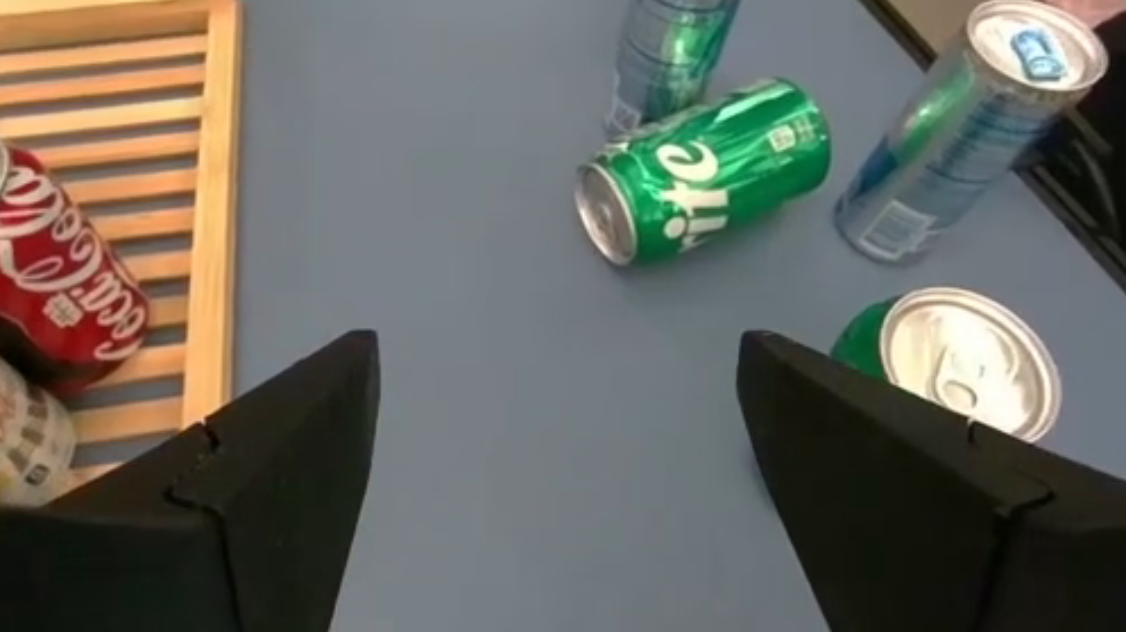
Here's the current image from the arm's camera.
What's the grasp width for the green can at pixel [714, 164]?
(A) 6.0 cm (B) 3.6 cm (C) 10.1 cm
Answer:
(A) 6.0 cm
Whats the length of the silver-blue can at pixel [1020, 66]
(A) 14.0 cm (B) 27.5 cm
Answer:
(A) 14.0 cm
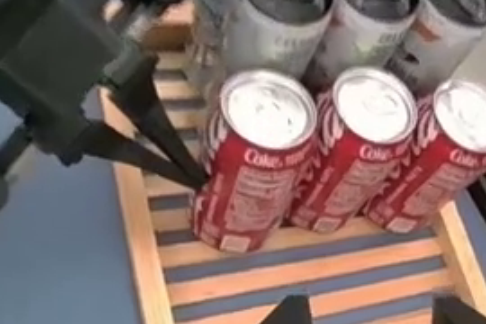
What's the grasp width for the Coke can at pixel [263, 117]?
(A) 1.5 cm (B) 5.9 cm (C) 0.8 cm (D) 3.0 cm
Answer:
(B) 5.9 cm
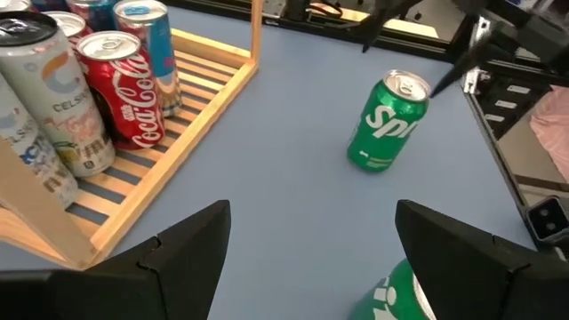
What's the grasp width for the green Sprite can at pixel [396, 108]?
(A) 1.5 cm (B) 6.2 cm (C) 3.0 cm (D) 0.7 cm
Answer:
(B) 6.2 cm
